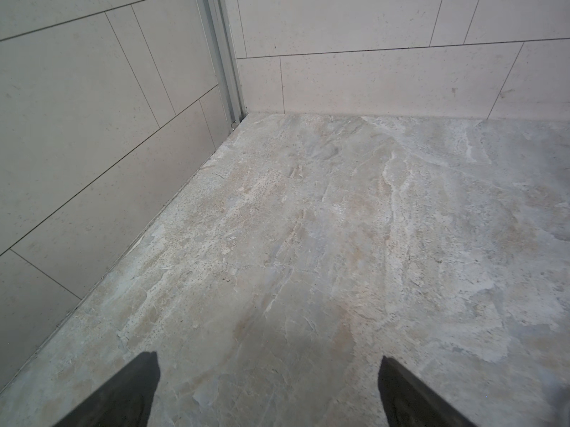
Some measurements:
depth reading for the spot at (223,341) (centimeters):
17.1
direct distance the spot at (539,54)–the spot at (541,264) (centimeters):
27.0
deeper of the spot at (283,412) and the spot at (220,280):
spot at (220,280)
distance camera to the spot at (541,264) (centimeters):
19.3
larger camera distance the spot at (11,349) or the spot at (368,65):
spot at (368,65)
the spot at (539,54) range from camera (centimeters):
31.9
